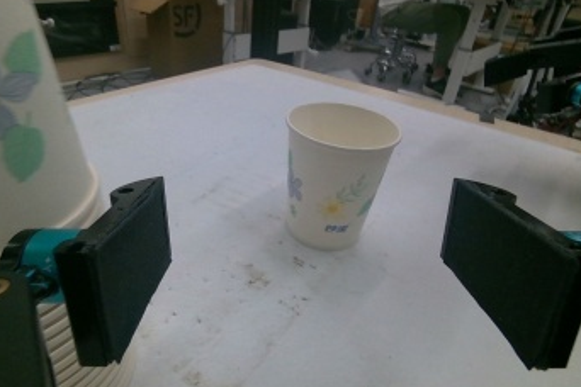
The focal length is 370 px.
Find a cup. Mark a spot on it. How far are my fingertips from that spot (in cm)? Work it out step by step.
Where the fingertips would meet: at (307, 215), depth ≈ 11.2 cm
Cup: at (342, 173), depth ≈ 20.8 cm
Forward = object depth − fingertip depth = 20.8 − 11.2 = 9.6 cm
Right of the fingertips ≈ 2.9 cm
Down from the fingertips ≈ -1.8 cm
Total distance = √(forward² + right² + down²) = √(9.6² + 2.9² + (-1.8)²) = 10.2 cm
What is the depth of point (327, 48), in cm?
397.3
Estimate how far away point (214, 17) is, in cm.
248.9
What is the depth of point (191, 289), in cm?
20.8
